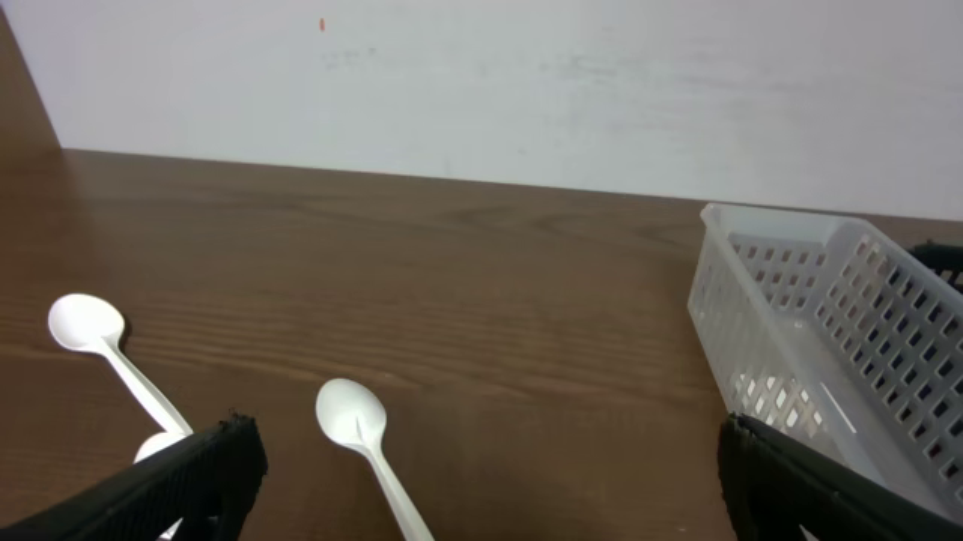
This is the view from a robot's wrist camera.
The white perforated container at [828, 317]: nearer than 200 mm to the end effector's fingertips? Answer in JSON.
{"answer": false}
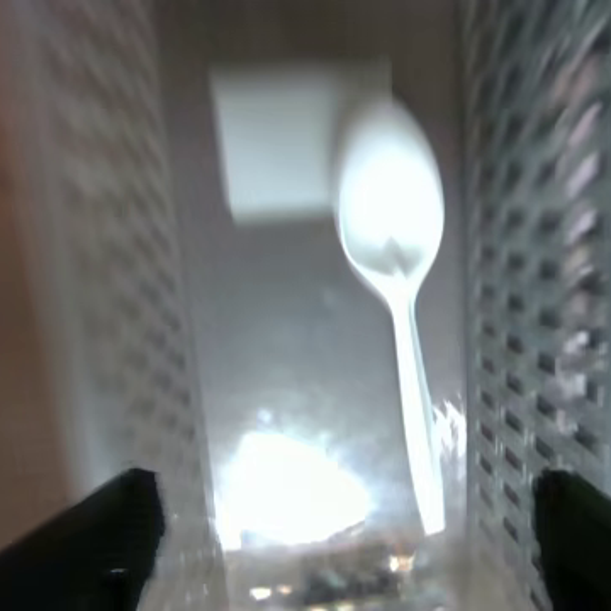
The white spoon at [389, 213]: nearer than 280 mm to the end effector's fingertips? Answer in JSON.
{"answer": true}
